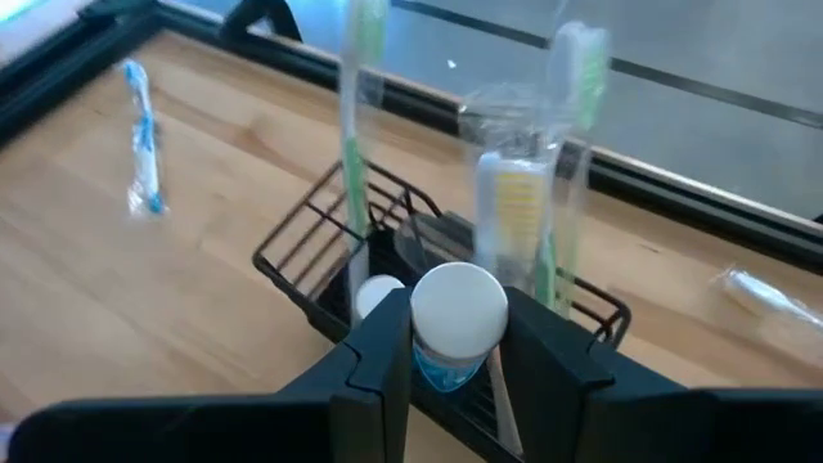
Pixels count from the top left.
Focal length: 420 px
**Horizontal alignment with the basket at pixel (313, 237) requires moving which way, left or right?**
left

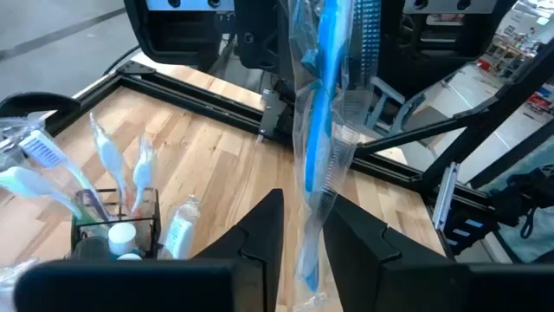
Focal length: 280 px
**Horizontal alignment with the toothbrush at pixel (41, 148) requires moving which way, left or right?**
left

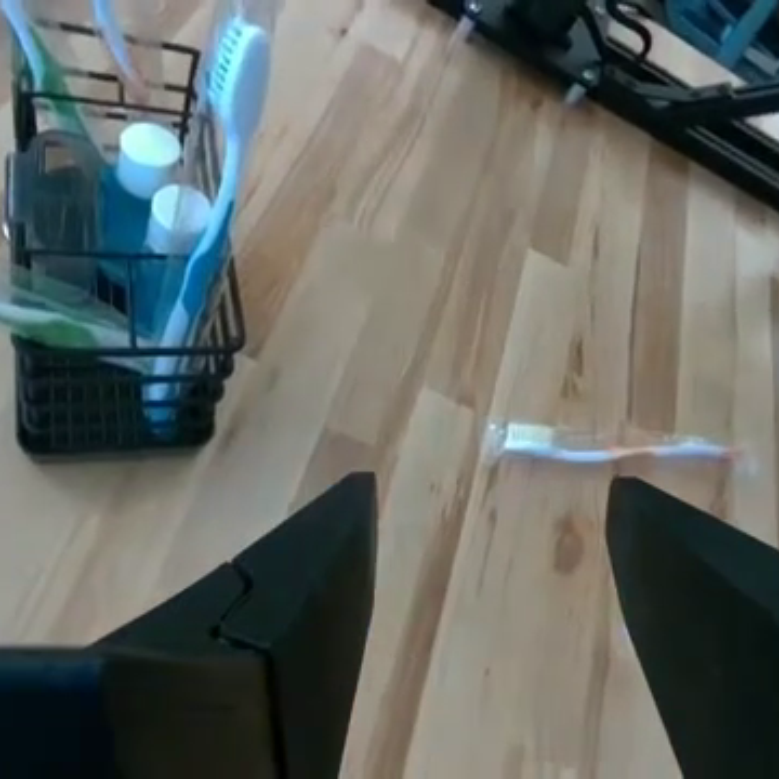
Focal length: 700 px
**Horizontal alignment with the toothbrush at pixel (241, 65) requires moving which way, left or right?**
left

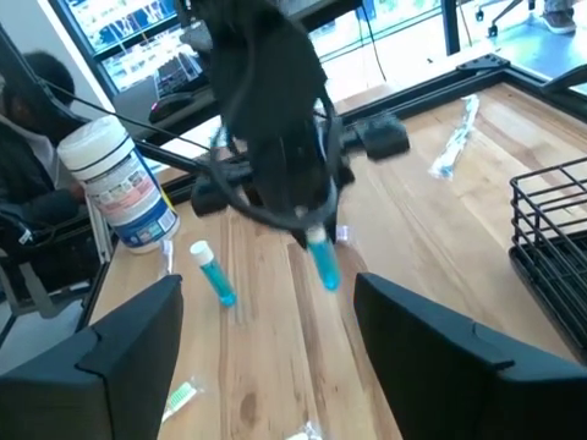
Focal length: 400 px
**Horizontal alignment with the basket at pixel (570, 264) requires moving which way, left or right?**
right

